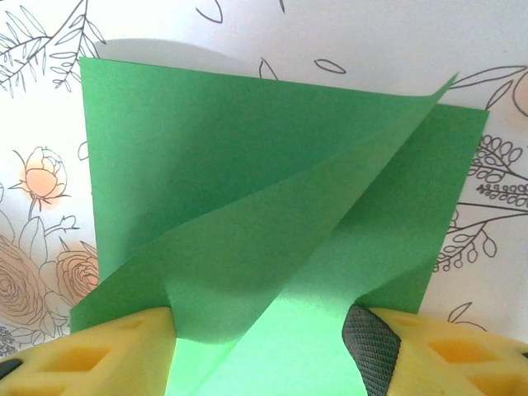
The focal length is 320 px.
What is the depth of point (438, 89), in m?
0.068
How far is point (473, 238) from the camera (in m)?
0.075
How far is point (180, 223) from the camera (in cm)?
9.2
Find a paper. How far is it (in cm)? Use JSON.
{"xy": [224, 198], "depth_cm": 8.6}
